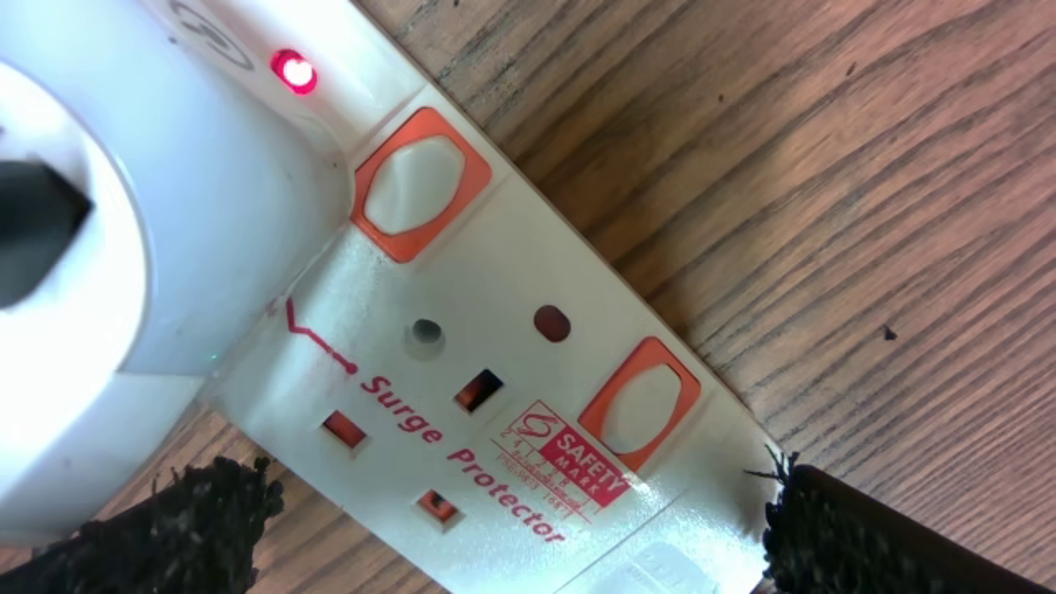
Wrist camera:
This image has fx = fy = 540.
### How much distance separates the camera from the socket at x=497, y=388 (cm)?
9.0 cm.

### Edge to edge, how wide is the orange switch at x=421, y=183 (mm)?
21 mm.

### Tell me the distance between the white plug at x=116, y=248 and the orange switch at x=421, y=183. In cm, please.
4.3 cm.

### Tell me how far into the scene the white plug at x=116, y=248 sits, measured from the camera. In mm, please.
48 mm.

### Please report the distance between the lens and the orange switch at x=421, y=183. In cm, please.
8.2 cm.

